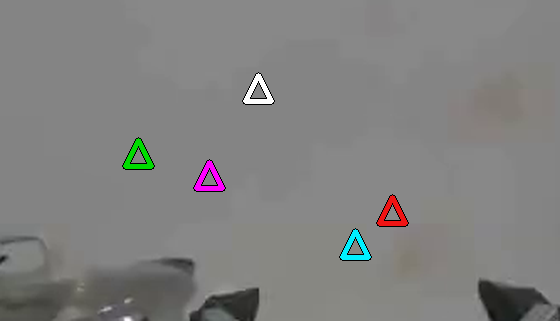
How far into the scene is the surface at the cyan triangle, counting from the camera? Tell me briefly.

About 71.9 cm.

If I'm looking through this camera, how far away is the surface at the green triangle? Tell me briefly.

About 71.5 cm.

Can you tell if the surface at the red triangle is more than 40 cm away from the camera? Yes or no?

yes

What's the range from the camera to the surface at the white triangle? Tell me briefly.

71.4 cm from the camera.

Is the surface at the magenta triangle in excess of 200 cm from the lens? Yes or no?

no

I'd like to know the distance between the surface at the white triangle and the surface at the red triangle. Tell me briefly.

23.7 cm or so.

